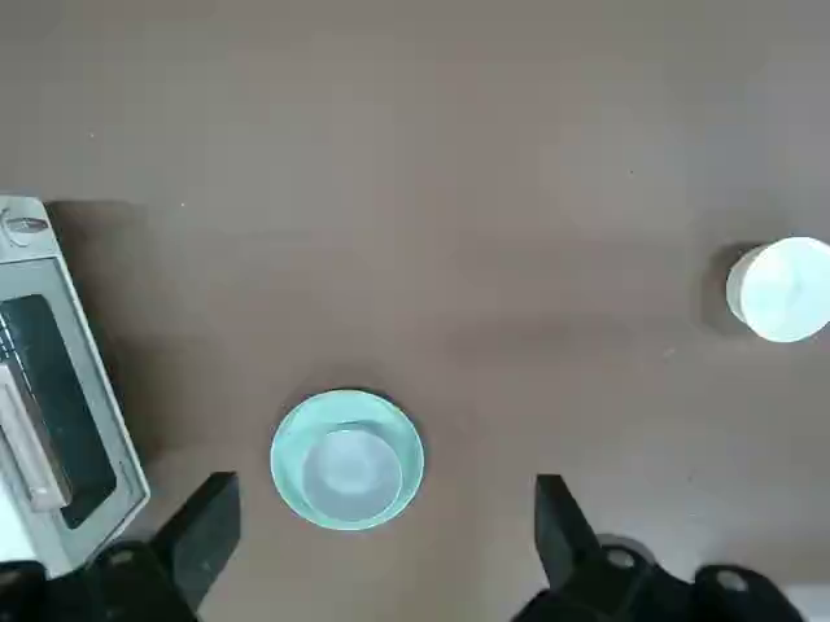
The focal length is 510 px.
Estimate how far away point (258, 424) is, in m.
0.617
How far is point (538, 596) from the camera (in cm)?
7.9
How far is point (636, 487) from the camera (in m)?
0.650
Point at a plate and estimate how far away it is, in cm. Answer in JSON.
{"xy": [292, 452], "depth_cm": 61.3}
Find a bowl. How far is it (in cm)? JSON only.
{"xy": [783, 288], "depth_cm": 60.1}
